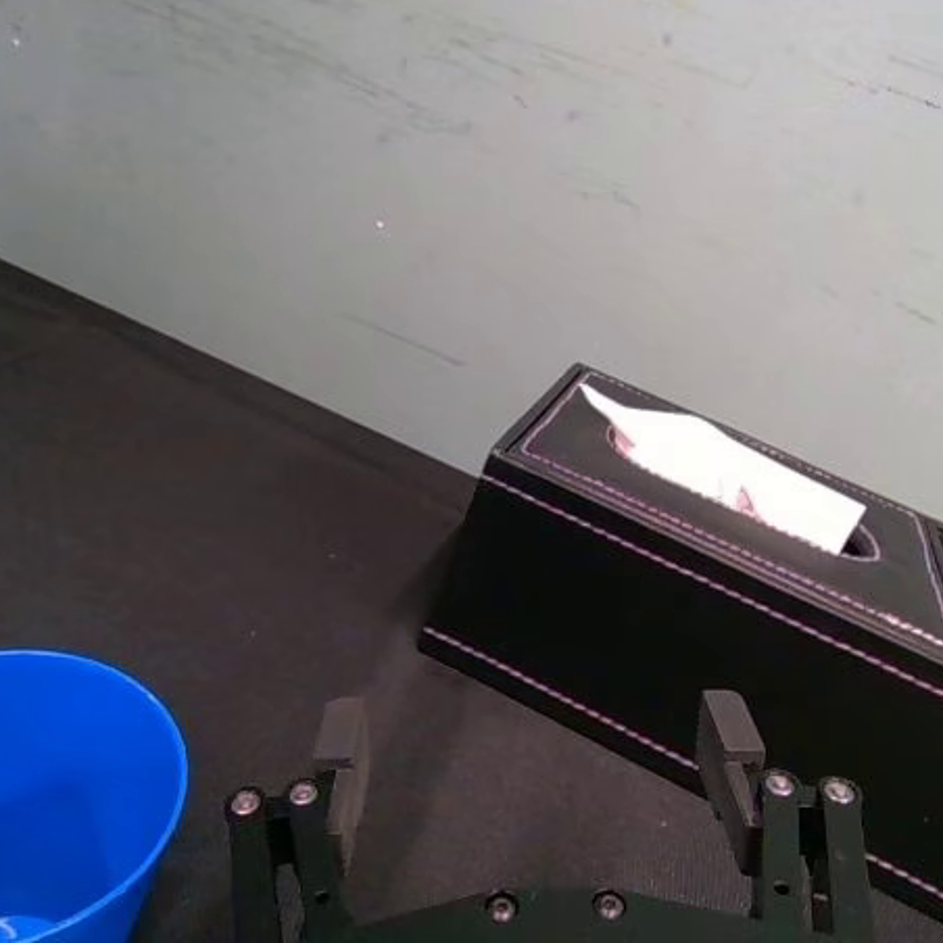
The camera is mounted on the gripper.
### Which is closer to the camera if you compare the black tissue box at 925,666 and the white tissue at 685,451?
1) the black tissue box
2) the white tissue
1

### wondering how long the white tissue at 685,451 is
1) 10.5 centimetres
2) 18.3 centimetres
1

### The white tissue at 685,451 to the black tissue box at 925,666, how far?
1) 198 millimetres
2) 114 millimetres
2

